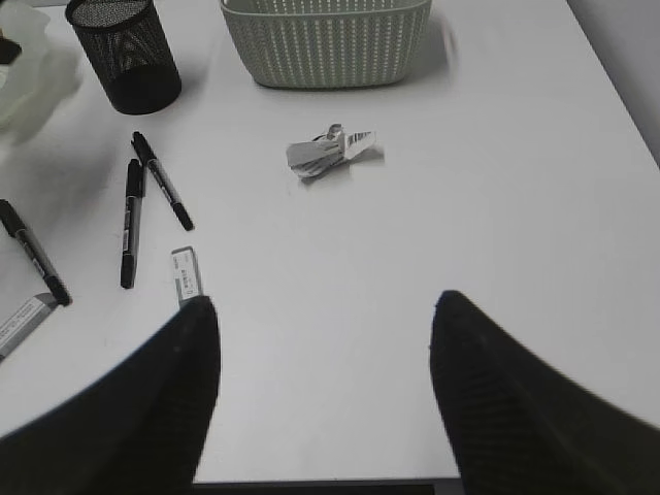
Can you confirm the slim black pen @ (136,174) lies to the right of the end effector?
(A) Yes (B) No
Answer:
B
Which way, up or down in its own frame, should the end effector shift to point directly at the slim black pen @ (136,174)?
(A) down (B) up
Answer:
A
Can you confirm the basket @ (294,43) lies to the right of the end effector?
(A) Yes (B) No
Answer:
B
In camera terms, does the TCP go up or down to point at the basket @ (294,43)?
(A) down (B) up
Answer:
B
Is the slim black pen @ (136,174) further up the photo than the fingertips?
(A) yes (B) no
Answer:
A
